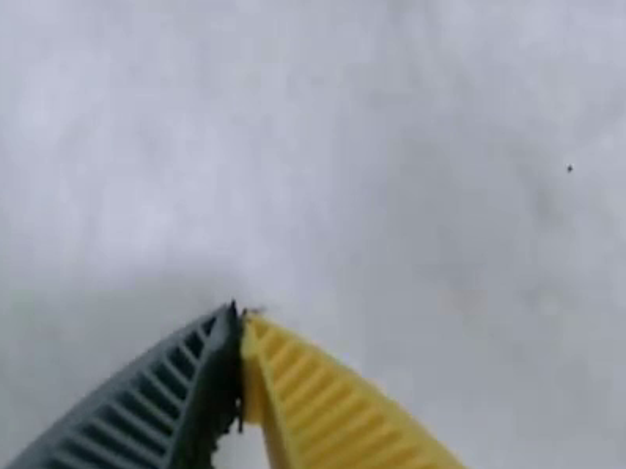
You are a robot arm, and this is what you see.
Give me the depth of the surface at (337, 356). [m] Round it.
0.14 m.

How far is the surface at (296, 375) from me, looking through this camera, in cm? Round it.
11 cm.

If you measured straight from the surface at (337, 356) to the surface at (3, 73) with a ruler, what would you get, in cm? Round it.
9 cm.

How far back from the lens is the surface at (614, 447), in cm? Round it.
14 cm.

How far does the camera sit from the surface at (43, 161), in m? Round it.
0.15 m.

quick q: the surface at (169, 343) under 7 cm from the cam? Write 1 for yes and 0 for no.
0

